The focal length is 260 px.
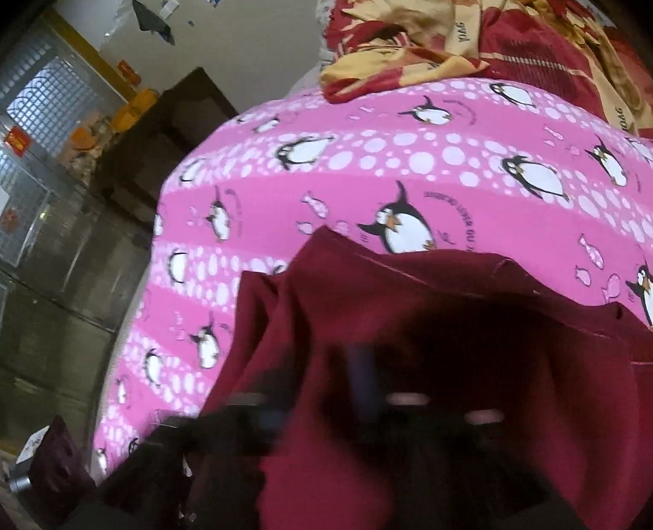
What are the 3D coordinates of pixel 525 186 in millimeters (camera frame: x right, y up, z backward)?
(131, 55, -128)

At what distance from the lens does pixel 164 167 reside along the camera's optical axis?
1722mm

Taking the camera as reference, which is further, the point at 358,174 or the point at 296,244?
the point at 296,244

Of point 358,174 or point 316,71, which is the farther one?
point 316,71

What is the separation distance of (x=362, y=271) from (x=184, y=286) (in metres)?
0.244

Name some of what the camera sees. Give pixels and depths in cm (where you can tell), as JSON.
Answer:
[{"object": "maroon garment", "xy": [411, 328]}, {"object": "sheet", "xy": [411, 168], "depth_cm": 16.5}]

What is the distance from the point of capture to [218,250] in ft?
0.859

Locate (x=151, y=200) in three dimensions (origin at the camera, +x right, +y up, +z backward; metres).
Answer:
(-0.922, 0.357, -1.120)

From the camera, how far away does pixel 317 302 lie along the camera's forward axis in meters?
0.158

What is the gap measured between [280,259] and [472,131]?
0.196 m

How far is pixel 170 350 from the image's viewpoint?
265mm

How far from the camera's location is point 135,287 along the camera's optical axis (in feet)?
5.826

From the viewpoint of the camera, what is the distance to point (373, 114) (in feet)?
0.738

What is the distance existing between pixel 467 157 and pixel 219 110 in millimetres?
1741

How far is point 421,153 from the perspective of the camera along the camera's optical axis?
0.170 m

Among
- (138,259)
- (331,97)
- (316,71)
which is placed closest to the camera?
(331,97)

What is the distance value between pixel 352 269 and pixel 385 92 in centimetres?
22.1

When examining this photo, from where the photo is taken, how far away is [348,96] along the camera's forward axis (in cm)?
26.0
